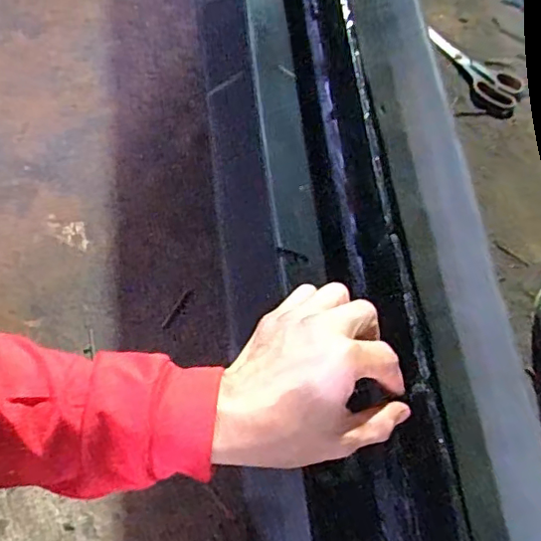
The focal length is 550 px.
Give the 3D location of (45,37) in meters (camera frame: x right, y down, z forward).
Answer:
(-0.354, -0.366, 0.869)

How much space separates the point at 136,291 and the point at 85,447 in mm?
442

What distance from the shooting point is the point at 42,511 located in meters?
0.617

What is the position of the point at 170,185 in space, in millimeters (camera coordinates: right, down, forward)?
(-140, -119, 773)

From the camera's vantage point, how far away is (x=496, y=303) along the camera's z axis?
15.74 inches

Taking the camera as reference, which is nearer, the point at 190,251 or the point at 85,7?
the point at 190,251

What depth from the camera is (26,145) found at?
31.26 inches

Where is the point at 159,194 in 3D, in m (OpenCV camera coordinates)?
(-0.154, -0.106, 0.768)

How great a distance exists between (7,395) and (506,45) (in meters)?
0.864

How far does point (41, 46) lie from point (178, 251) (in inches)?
16.41

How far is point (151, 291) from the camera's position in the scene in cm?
72.1

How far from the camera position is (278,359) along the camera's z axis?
12.40 inches

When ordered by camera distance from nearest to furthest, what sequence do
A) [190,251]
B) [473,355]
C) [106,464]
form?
1. [106,464]
2. [473,355]
3. [190,251]

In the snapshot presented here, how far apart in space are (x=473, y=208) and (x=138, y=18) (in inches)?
26.88

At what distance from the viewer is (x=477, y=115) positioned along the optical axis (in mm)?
823

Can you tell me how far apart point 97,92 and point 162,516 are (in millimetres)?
604

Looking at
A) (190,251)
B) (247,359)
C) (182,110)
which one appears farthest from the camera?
(182,110)

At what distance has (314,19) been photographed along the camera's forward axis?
0.533 metres

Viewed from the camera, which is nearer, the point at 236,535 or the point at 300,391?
the point at 300,391

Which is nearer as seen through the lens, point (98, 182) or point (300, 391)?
point (300, 391)

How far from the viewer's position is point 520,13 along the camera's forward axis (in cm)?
89.5

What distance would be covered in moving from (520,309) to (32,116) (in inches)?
28.88

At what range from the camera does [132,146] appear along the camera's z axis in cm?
80.1
